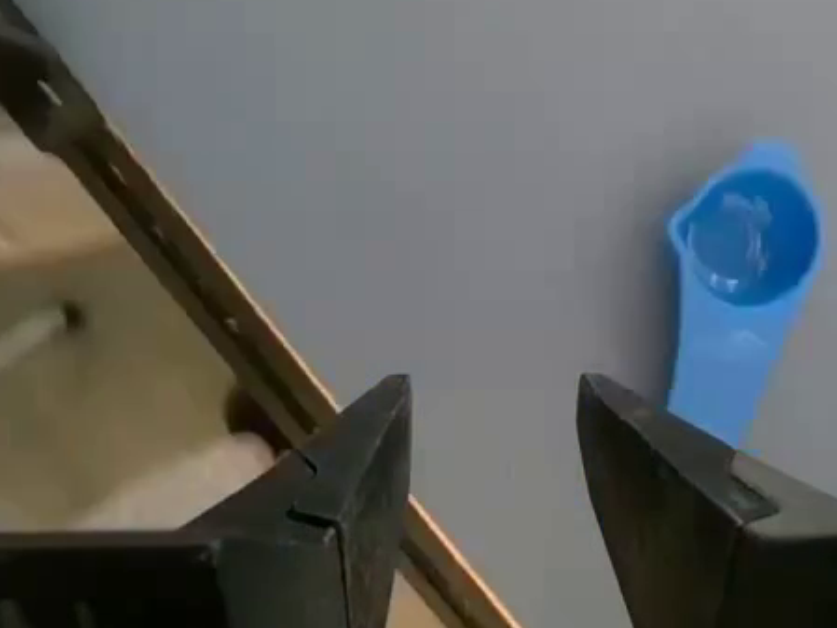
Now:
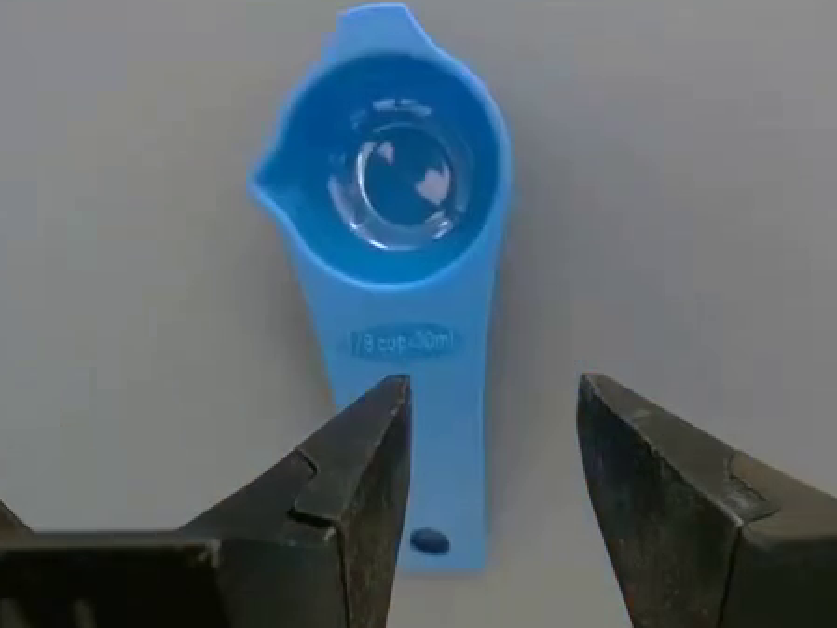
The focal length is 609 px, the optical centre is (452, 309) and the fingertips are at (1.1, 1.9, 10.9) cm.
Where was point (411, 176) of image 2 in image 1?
[737, 244]
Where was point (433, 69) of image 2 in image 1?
[798, 191]
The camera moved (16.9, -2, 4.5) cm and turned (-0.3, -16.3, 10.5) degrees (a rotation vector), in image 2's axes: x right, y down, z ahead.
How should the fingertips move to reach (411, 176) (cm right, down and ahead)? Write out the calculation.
In image 1: (737, 244)
Lens distortion: small
Without the rotation = (737, 244) rotated by (0.3, 16.3, -10.5) degrees = (965, 148)
Shift in x = 965 - 411 = 554 px
Pixels from centre = 965 - 452 = 513 px
Depth = (focal length · move right - pixels from centre · move ahead) / shift = (609 · 16.9 - 513 · 4.5) / 554 = (10292.1 - 2308.5) / 554 = 7983.6 / 554 = 14.4 cm
Right of the camera = (x - centre x) · depth / focal length = (411 - 452) · 14.4 / 609 = -1.0 cm
Down from the camera = (y - centre y) · depth / focal length = (176 - 309) · 14.4 / 609 = -3.1 cm
From the fingertips = (right, down, depth) - fingertips = (-1.0, -3.1, 14.4) - (1.1, 1.9, 10.9) = (-2.1, -5.0, 3.5) cm
Between the fingers? no
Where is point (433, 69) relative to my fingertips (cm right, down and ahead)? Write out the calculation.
In image 1: (798, 191)
Lens distortion: small
Without the rotation = (798, 191) rotated by (0.3, 16.3, -10.5) degrees = (1042, 65)
Shift in x = 1042 - 433 = 609 px
Pixels from centre = 1042 - 452 = 590 px
Depth = (focal length · move right - pixels from centre · move ahead) / shift = (609 · 16.9 - 590 · 4.5) / 609 = (10292.1 - 2655) / 609 = 7637.1 / 609 = 12.5 cm
Right of the camera = (x - centre x) · depth / focal length = (433 - 452) · 12.5 / 609 = -0.4 cm
Down from the camera = (y - centre y) · depth / focal length = (69 - 309) · 12.5 / 609 = -4.9 cm
From the fingertips = (right, down, depth) - fingertips = (-0.4, -4.9, 12.5) - (1.1, 1.9, 10.9) = (-1.5, -6.8, 1.6) cm
Between the fingers? no
